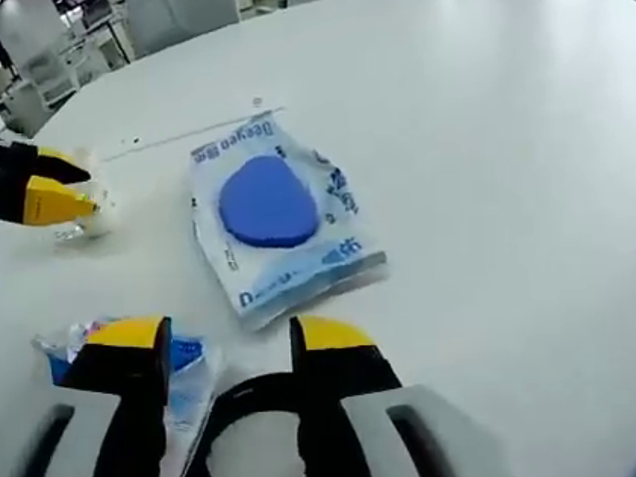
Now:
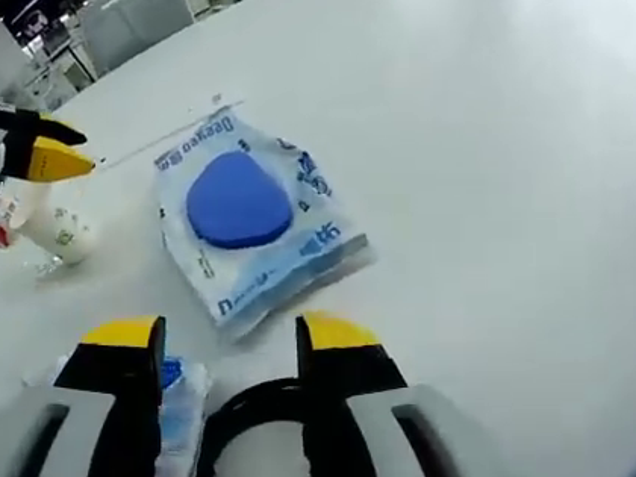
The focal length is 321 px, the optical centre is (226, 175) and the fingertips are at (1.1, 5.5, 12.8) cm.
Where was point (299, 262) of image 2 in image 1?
[320, 268]
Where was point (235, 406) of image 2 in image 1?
[239, 393]
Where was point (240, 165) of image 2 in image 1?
[274, 170]
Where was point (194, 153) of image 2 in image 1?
[232, 151]
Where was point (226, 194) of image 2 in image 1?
[258, 195]
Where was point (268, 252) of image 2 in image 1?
[292, 255]
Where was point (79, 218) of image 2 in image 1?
[108, 194]
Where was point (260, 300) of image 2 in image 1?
[281, 298]
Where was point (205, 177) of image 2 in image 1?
[239, 176]
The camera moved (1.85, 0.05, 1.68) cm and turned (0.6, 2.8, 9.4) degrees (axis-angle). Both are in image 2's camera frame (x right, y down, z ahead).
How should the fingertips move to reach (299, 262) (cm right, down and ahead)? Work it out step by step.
In image 1: (320, 268)
Lens distortion: too large to triangulate
Estimated depth ≈ 18.4 cm
Right of the camera ≈ 4.4 cm
Down from the camera ≈ 5.3 cm
From the fingertips = (right, down, depth) - fingertips = (4.4, 5.3, 18.4) - (1.1, 5.5, 12.8) = (3.3, -0.2, 5.6) cm
Would the fingertips close on that exact spot? no
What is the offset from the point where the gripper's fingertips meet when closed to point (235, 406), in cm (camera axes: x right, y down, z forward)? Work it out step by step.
In image 1: (239, 393)
Lens distortion: too large to triangulate
Estimated depth ≈ 14.9 cm
Right of the camera ≈ 0.5 cm
Down from the camera ≈ 13.3 cm
From the fingertips = (right, down, depth) - fingertips = (0.5, 13.3, 14.9) - (1.1, 5.5, 12.8) = (-0.6, 7.8, 2.1) cm
Would the fingertips close on that exact spot? no
